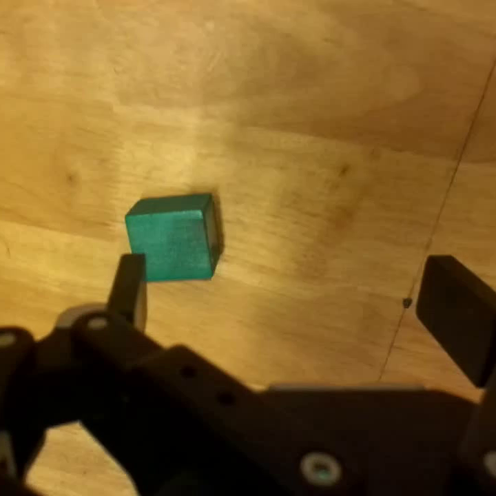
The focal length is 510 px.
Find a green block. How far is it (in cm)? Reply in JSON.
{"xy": [176, 238], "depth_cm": 24.6}
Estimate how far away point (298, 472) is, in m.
0.07
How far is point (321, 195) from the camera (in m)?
0.26
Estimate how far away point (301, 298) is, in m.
0.28
